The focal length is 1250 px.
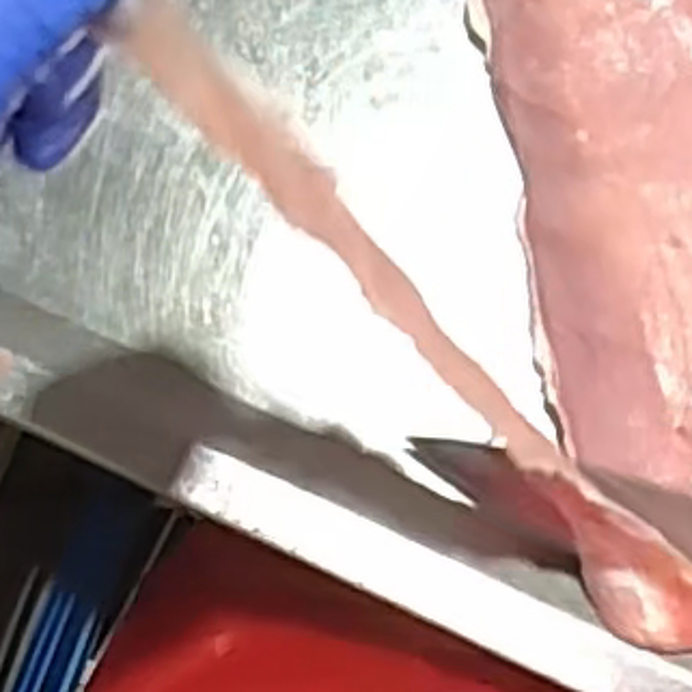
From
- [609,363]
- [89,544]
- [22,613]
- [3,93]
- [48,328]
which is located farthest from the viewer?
[89,544]

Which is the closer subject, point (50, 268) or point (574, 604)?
point (574, 604)

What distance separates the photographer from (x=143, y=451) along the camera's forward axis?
535 mm

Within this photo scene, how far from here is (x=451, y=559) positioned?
51.5 centimetres

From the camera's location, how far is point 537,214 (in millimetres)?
534

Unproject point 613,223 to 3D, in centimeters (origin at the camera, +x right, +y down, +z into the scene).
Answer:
(10.7, -4.9, 50.2)

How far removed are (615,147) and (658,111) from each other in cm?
2.2

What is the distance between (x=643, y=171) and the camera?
19.73 inches

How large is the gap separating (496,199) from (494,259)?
1.03 inches

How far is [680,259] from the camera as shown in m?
0.491

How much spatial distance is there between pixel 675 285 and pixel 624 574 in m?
0.115

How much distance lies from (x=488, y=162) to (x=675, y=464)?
0.158 meters

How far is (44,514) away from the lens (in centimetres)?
104.7

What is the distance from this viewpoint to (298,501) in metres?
0.525

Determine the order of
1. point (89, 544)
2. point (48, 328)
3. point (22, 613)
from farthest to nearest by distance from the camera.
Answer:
point (89, 544) > point (22, 613) > point (48, 328)

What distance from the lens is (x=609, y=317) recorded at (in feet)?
1.645

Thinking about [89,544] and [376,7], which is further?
[89,544]

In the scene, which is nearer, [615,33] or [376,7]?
[615,33]

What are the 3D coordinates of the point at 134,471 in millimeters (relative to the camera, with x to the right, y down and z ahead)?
(-90, 54, 532)

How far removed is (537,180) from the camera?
53.8 cm

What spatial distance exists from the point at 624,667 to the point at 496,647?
52mm

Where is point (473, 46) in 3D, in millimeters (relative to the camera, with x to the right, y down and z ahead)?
(56, -131, 561)

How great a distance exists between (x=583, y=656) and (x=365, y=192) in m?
0.221
